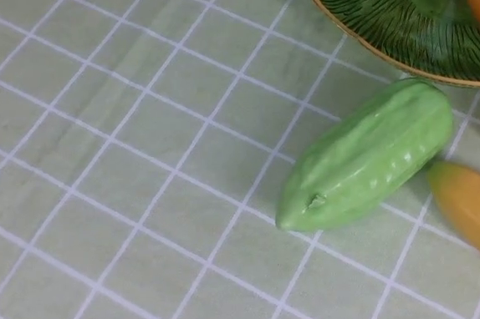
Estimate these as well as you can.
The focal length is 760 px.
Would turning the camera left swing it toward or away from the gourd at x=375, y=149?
Away from
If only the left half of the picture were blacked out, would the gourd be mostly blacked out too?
No
